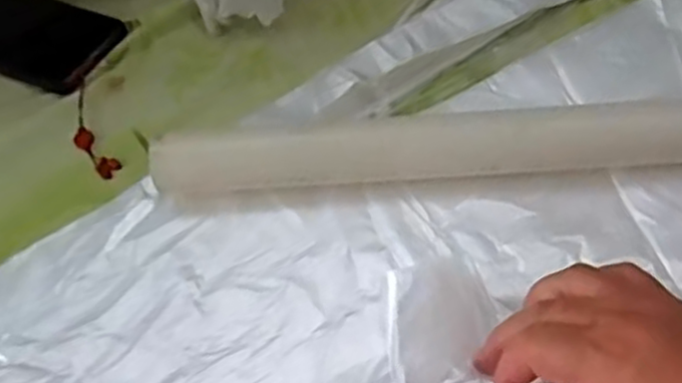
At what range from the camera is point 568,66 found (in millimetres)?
491

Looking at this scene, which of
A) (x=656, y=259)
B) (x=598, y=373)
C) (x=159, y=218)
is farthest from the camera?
(x=159, y=218)

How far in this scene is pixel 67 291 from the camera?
475 millimetres

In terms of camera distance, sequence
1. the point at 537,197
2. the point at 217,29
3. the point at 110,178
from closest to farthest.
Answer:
the point at 537,197 < the point at 110,178 < the point at 217,29

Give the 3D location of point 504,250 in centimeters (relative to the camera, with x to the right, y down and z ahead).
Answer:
(9.6, 3.5, 42.6)

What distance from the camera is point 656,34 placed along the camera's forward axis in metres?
0.487

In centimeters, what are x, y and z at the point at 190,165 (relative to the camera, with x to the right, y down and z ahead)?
(-9.0, -1.7, 46.9)

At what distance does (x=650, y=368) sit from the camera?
0.303 meters

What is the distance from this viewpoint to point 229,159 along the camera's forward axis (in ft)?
1.534

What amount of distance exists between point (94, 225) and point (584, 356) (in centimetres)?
32.2

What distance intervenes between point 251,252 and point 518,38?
0.829 ft

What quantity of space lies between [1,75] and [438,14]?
34.9 cm

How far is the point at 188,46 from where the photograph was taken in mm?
604

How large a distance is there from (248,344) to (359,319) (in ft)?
0.208

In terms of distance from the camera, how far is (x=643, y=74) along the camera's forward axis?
47.4 cm

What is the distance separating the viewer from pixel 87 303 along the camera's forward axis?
46.7cm

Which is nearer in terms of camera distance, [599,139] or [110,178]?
[599,139]

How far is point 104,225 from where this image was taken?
0.496 meters

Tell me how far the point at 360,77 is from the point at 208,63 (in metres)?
0.138

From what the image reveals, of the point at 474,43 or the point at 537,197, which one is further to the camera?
the point at 474,43

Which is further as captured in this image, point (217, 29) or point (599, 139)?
point (217, 29)

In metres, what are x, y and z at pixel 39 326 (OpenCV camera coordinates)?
(-0.173, 0.078, 0.464)

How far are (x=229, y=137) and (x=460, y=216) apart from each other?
150 millimetres
